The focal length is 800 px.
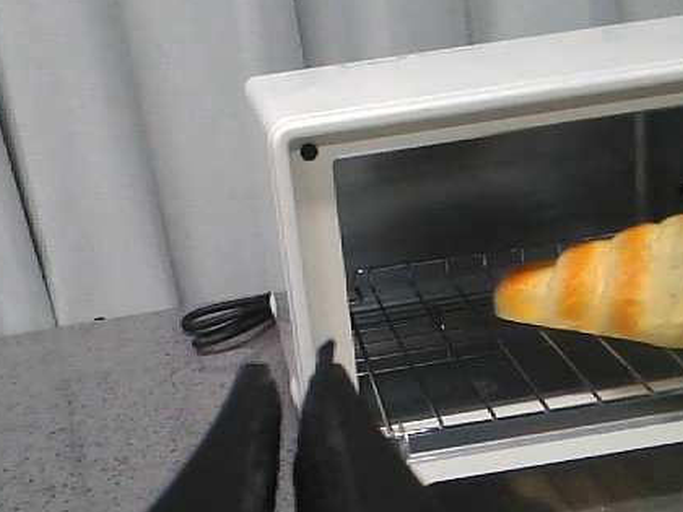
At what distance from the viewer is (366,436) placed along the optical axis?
0.09 m

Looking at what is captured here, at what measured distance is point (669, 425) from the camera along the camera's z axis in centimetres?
39.0

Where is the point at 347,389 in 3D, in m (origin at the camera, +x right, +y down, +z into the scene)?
(0.001, 0.017, 0.103)

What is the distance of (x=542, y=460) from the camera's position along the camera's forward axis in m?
0.38

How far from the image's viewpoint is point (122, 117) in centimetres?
63.9

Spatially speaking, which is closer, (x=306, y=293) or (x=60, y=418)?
(x=306, y=293)

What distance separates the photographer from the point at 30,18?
59.4cm

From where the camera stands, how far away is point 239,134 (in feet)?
2.21

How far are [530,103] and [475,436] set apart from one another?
15.7 centimetres

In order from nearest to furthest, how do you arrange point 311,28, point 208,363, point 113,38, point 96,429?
point 96,429, point 208,363, point 113,38, point 311,28

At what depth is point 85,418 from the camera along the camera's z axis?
527mm

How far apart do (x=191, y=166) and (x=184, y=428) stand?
0.841 ft

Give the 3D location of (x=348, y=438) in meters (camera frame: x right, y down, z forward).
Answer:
(0.001, 0.020, 0.091)

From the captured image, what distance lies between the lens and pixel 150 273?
2.234 ft

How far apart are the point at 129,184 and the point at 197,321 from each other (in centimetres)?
12.8

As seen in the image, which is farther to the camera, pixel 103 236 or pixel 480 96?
pixel 103 236

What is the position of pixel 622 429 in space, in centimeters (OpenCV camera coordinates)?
(12.9, 7.9, 38.9)

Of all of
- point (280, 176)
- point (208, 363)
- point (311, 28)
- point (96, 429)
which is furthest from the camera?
point (311, 28)

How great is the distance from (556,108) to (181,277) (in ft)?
1.44

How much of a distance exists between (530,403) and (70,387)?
0.33 m

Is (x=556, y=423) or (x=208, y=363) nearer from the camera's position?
(x=556, y=423)

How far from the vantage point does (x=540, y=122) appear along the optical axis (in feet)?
1.15
